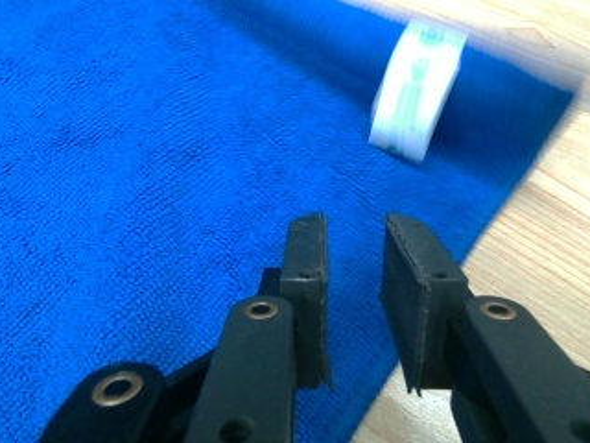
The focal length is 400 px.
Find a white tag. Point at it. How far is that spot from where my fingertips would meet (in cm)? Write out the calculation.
Where the fingertips would meet: pixel (351, 244), depth: about 11.2 cm
White tag: pixel (417, 87), depth: about 13.7 cm
Ahead = object depth - fingertip depth = 13.7 - 11.2 = 2.5 cm
Right of the fingertips: about 2.5 cm
Down from the fingertips: about -5.2 cm
Distance = sqrt(ahead^2 + right^2 + down^2) = sqrt(2.5^2 + 2.5^2 + (-5.2)^2) = 6.3 cm
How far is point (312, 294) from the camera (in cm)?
7.4
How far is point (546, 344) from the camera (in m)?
0.059
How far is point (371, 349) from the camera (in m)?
0.111
